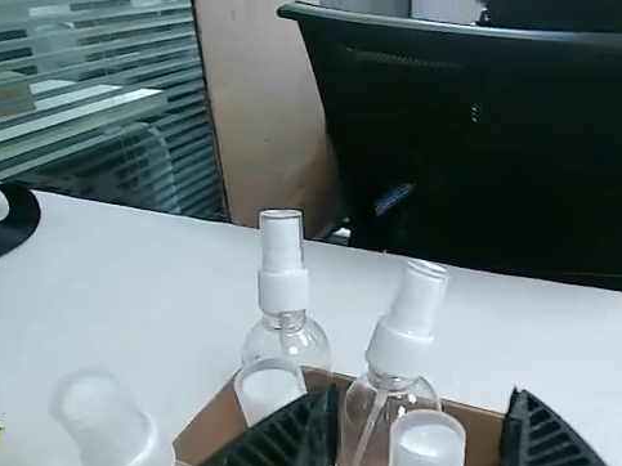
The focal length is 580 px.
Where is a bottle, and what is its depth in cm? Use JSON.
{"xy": [394, 389], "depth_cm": 22.6}
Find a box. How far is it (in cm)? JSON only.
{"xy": [219, 421], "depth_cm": 29.7}
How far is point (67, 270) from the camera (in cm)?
52.0
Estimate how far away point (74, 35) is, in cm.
91.7
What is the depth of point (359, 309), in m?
0.460
